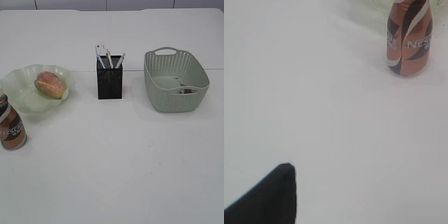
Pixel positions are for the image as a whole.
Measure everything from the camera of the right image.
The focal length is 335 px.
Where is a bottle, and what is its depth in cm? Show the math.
Position in the image: (409, 21)
Edge pixels: (390, 10), (431, 11)
Span in pixels = sqrt((431 - 390)^2 + (11 - 10)^2) = 41 px
Physical span ≈ 4.9 cm
Distance = focal length * physical span / span in pixels = 335 * 4.9 / 41 = 40.0 cm
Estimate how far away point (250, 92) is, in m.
0.454
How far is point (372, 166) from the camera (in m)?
0.380
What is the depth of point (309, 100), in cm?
44.2
